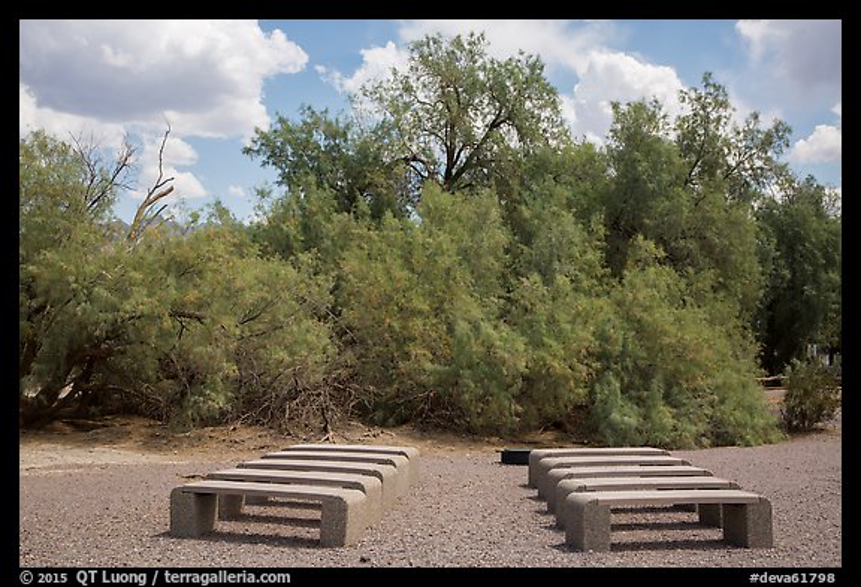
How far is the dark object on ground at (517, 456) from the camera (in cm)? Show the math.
Edge pixels: (500, 457), (529, 457)
Real span ≈ 31.2 cm
Span in the image = 529 - 500 = 29 px
Focal length ≈ 910 px
Depth = focal length * real span / span in the image = 910 * 31.2 / 29 = 979.0 cm
